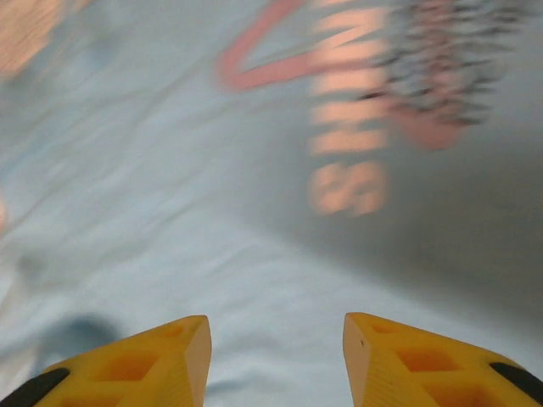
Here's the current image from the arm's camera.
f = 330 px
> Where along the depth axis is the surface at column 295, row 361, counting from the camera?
About 17.3cm
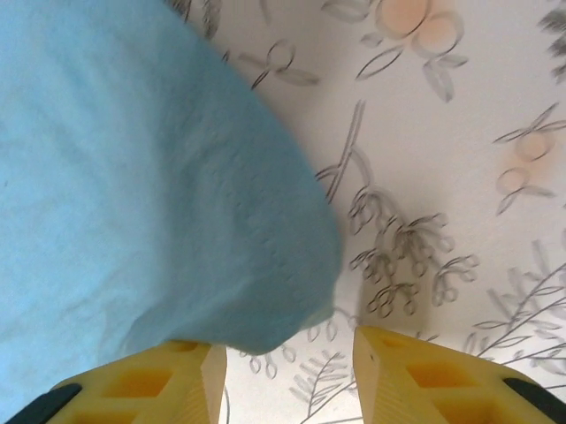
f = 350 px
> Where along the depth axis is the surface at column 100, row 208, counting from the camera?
About 10.9cm
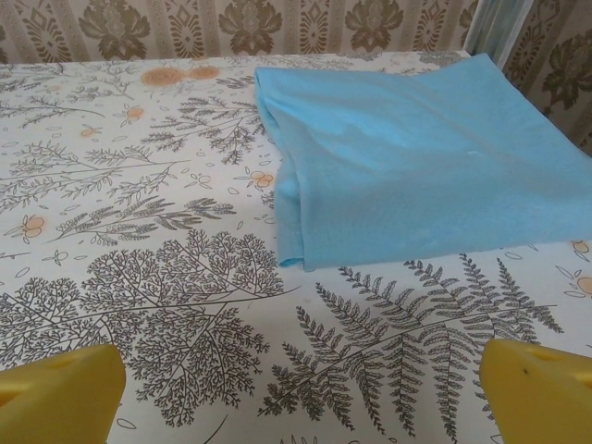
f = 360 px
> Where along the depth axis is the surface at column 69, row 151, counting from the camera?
About 26.9cm
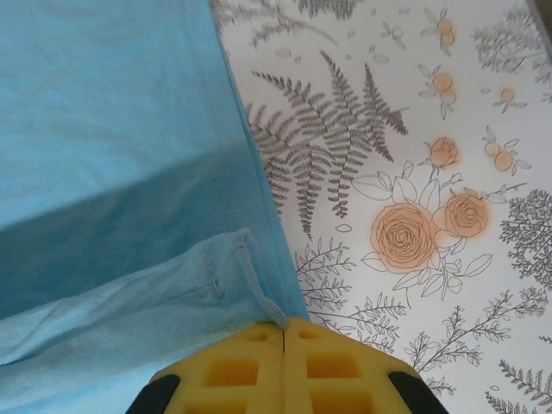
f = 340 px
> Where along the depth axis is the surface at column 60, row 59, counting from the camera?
About 18.4cm
